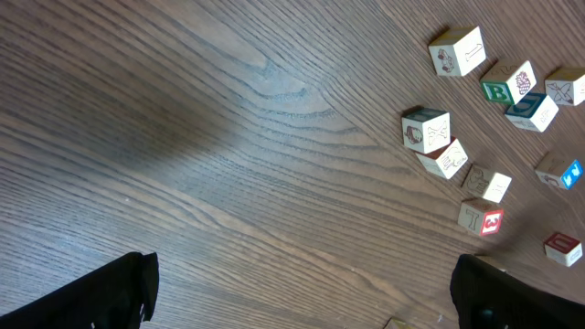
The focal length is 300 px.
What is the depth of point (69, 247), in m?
0.219
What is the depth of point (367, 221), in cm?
31.4
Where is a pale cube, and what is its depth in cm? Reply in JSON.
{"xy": [458, 50], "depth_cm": 24.9}
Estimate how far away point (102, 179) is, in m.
0.212
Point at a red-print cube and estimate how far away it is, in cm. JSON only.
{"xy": [563, 249], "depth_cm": 43.3}
